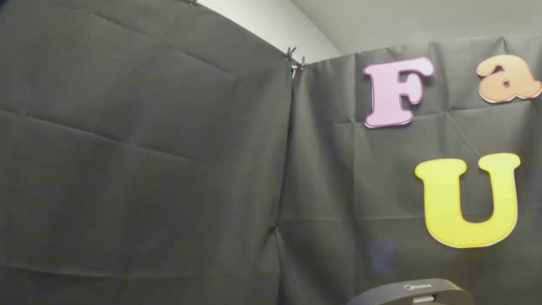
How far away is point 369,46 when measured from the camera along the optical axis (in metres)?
2.849

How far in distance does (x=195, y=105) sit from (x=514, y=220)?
3.679 ft

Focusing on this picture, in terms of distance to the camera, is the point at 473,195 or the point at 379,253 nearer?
the point at 473,195

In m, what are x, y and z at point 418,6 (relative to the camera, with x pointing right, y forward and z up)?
(1.205, 1.993, 1.592)

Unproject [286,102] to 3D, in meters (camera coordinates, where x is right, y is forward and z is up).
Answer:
(0.068, 1.343, 0.277)

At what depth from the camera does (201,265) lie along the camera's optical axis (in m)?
0.812

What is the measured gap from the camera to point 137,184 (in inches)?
29.12

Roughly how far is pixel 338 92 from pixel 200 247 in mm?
898

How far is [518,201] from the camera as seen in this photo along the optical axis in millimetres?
579

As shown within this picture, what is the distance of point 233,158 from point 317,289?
2.048 feet

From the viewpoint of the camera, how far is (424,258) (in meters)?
0.707

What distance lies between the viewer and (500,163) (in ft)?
2.137

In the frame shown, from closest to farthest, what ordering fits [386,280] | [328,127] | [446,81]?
[386,280]
[446,81]
[328,127]

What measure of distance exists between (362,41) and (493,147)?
2.549m

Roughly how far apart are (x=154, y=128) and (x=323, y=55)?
230.4 centimetres

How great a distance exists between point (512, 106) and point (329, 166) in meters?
0.743

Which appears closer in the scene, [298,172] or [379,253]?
[379,253]

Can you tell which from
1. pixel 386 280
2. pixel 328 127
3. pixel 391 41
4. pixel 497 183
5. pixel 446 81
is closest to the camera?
pixel 497 183

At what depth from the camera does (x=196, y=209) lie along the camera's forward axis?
86.7 centimetres

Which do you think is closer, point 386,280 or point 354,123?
point 386,280

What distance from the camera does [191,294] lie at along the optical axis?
0.744m

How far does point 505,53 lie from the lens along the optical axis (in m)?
0.771

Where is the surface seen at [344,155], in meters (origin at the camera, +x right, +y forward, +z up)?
(0.279, 1.036, -0.012)
